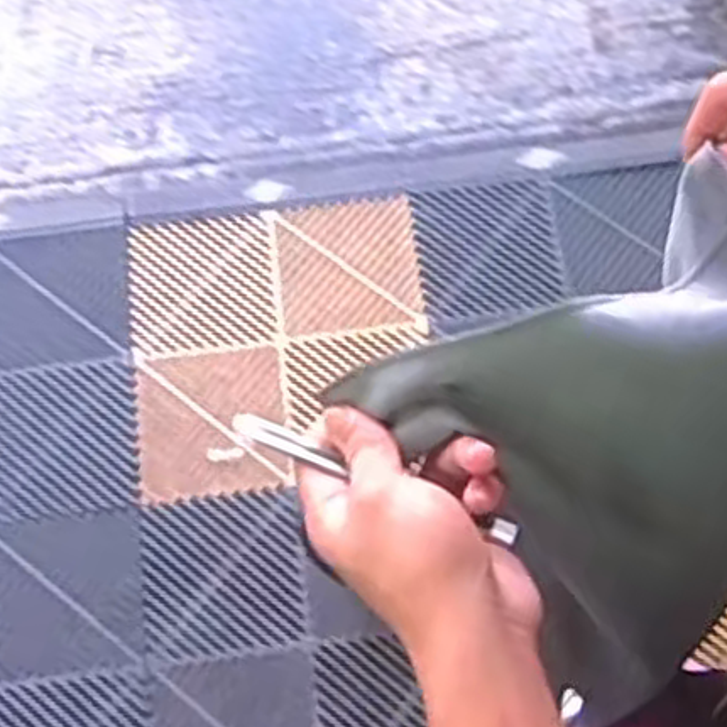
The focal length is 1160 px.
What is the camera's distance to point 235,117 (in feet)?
5.670

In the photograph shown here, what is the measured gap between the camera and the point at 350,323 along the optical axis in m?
1.585

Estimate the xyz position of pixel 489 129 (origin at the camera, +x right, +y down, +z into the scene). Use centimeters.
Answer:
(18.7, -34.8, 169.3)

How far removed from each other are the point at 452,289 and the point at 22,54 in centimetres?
77.2

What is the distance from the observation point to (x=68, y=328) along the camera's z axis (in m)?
1.591

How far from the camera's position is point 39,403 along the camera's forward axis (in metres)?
1.561

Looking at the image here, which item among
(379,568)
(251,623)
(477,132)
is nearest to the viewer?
(379,568)

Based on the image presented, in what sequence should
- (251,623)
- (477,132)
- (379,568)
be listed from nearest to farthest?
(379,568) → (251,623) → (477,132)

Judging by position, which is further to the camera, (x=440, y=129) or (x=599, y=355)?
(x=440, y=129)

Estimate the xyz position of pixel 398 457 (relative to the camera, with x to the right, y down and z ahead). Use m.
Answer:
(0.015, 0.041, 0.507)

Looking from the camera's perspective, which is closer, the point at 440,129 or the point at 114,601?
the point at 114,601

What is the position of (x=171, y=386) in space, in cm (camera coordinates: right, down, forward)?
(-25.3, 2.9, 155.1)

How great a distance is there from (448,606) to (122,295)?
121.9 centimetres

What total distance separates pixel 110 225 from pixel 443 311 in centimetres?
47.9

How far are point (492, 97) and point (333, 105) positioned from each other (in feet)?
0.788

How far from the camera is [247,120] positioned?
67.75 inches

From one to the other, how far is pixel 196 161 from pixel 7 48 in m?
0.375

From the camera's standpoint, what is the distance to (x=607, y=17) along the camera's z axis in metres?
1.759

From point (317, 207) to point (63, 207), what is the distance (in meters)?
0.359

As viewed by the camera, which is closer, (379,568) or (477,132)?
(379,568)

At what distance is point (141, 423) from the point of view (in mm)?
1547

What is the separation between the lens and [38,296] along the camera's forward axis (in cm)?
161.0

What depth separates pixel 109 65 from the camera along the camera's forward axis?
1782mm
